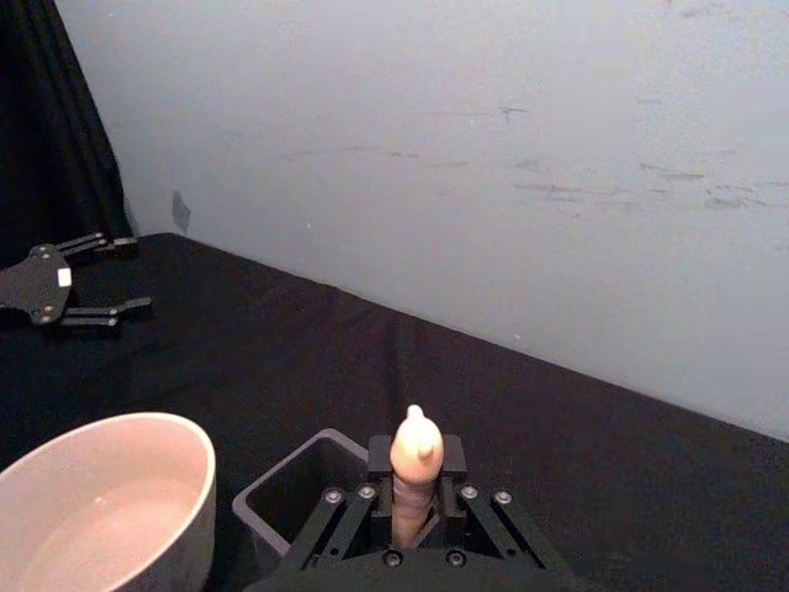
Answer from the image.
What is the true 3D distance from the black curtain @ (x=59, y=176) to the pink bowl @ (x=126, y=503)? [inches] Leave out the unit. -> 30.4
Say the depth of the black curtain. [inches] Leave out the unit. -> 33.8
